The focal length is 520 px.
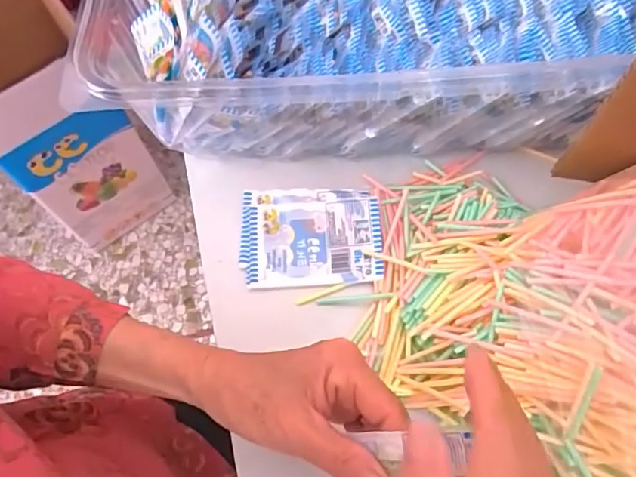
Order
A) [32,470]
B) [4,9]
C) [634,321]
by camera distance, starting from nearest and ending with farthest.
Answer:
[32,470]
[634,321]
[4,9]

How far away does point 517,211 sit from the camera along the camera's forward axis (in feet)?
1.306

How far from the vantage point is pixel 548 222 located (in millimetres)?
354

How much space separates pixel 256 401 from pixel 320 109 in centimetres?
21.7

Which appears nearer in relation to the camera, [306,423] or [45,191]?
[306,423]

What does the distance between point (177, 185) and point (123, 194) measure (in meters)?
0.165

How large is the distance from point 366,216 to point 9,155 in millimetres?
667

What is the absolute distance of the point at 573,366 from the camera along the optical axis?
31.0 centimetres

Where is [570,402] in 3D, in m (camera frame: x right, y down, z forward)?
(0.149, 0.097, 0.305)

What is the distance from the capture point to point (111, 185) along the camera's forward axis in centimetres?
100.7

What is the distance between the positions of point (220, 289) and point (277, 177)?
10.9cm

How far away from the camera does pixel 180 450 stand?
44.8 centimetres

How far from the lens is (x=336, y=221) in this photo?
0.417 m

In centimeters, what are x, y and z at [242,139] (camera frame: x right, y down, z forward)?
(-6.1, -8.1, 42.3)

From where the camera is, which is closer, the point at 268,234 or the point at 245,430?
the point at 245,430

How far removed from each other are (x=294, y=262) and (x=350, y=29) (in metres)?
0.194

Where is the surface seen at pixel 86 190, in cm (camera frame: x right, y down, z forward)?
(-43.8, -9.1, 98.0)

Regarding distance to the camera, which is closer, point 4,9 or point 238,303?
point 238,303

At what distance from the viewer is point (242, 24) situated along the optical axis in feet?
1.363

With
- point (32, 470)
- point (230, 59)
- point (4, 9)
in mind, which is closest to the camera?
point (32, 470)

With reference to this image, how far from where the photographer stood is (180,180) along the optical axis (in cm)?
120.8

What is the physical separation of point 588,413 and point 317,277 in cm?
20.1

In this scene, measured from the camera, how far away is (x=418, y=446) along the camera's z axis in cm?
19.2
